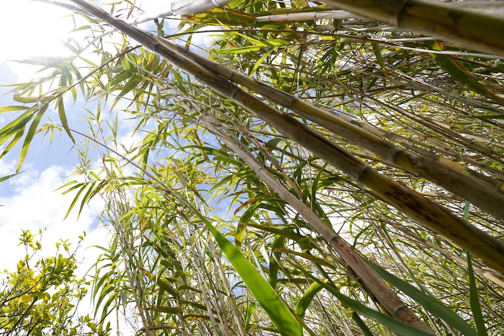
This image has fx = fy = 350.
[request] What's the minimum gripper opening that fits around the green bamboo leaf at (31, 134)? [m]
[reply] Best guess: 0.03m.
[request] camera to the green bamboo leaf at (31, 134) distance pls
[m]
[reply] Estimated at 1.33m.
